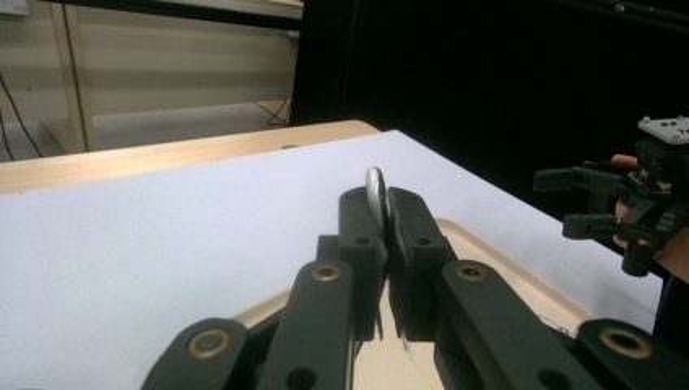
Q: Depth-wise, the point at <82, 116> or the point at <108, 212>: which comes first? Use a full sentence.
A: In this photo, of the point at <82, 116> and the point at <108, 212>, the one closer to the camera is the point at <108, 212>.
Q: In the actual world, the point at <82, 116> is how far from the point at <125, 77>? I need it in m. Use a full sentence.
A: In the real scene, the point at <82, 116> and the point at <125, 77> are separated by 0.20 m, point to point.
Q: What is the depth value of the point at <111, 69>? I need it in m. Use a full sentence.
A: From where the picture was taken, the point at <111, 69> is about 1.23 m away.
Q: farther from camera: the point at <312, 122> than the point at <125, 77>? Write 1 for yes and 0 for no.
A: 1
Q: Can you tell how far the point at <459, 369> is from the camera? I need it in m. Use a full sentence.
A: The range from the camera to the point at <459, 369> is 0.07 m.
